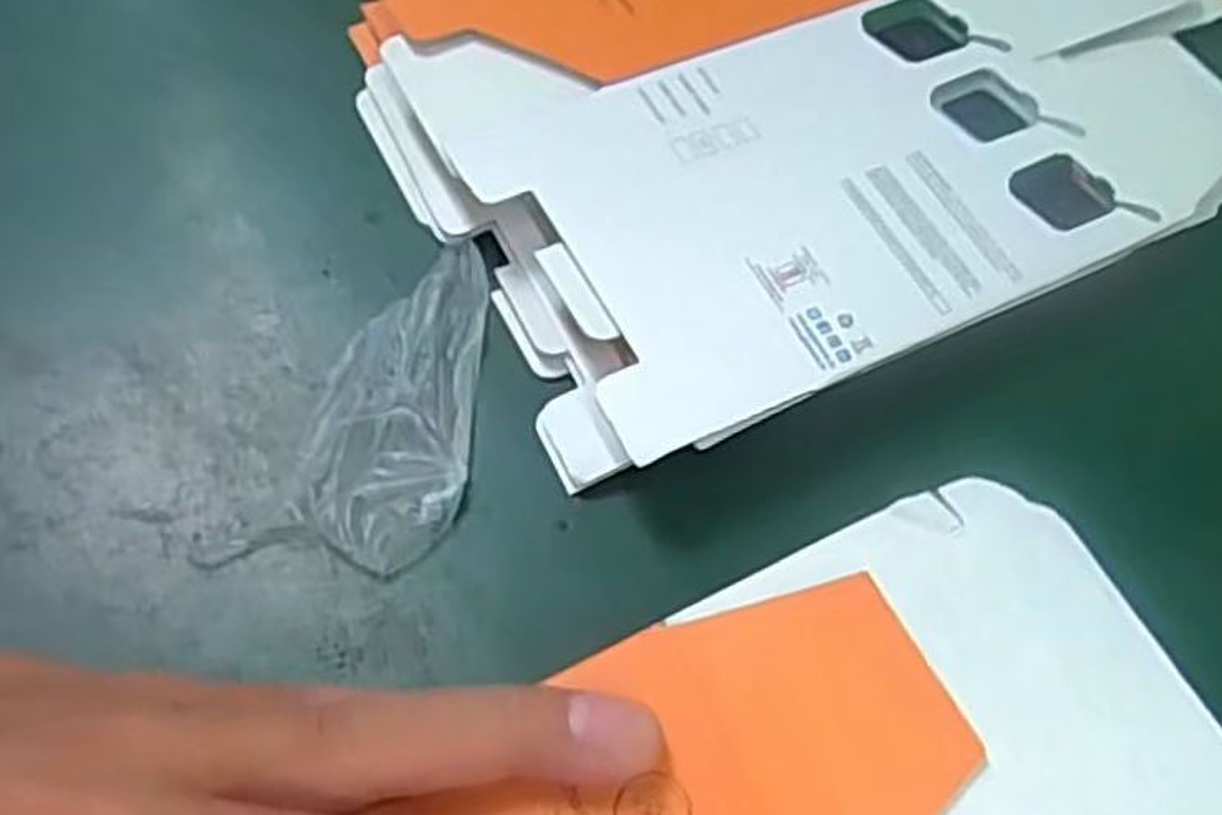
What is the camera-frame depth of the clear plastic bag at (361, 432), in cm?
24.0
